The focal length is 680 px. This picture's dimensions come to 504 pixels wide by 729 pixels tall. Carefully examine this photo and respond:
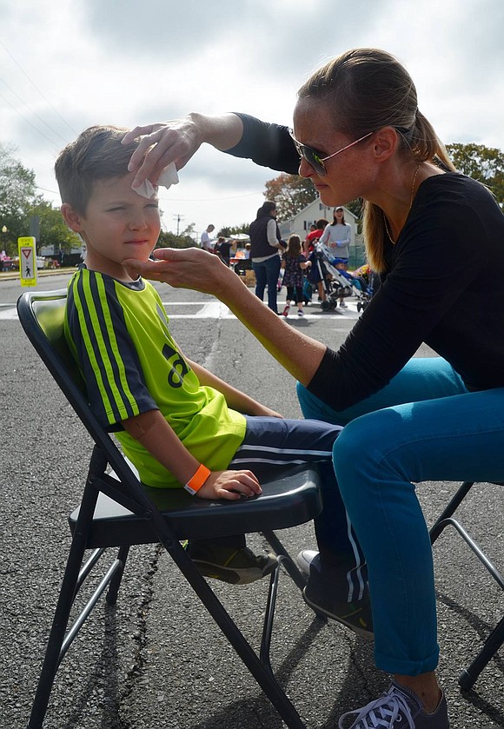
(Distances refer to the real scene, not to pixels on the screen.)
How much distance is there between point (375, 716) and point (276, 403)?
3487 millimetres

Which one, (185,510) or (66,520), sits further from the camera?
(66,520)

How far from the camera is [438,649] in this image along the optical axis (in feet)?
4.73

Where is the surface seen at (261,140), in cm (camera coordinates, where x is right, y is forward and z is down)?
(4, 239, -79)

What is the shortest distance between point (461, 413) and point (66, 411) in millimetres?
3647

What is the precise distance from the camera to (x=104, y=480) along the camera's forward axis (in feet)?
4.83

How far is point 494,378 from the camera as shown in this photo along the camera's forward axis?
164 cm

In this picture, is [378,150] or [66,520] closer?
[378,150]

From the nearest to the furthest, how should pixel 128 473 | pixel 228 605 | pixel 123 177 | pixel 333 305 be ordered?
pixel 128 473
pixel 123 177
pixel 228 605
pixel 333 305

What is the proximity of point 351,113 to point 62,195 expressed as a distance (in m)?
0.77

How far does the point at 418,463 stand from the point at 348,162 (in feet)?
2.57

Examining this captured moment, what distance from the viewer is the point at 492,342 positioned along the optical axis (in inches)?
62.9

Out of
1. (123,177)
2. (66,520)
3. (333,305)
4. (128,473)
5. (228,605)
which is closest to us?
(128,473)

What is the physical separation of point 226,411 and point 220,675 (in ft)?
2.27

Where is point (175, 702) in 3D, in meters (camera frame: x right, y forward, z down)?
(-0.19, 1.68, 0.83)

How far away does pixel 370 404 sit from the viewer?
2000 millimetres

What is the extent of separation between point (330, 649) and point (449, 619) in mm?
413

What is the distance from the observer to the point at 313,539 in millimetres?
2707

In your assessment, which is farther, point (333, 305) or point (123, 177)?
point (333, 305)

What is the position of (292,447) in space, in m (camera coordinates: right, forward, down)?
(0.11, 1.79, 0.22)

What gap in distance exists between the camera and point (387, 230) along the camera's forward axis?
1.99 meters

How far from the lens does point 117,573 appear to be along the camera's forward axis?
2088 mm

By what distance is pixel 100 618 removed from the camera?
205cm
